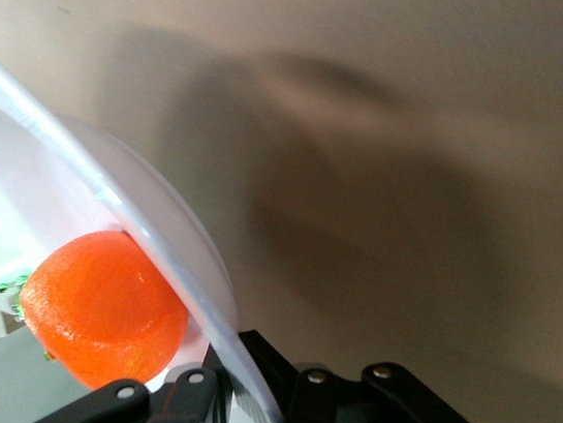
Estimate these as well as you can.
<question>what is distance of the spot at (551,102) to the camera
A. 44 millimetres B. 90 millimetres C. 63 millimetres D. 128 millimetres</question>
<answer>B</answer>
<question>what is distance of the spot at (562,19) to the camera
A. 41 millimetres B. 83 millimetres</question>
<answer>B</answer>
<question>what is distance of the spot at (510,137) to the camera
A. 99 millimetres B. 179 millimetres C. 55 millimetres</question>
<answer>A</answer>
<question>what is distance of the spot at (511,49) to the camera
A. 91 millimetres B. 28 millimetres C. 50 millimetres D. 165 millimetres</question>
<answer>A</answer>
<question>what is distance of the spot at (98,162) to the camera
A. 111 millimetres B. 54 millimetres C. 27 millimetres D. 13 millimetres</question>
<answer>A</answer>
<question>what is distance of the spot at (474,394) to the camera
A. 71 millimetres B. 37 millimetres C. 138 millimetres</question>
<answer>C</answer>
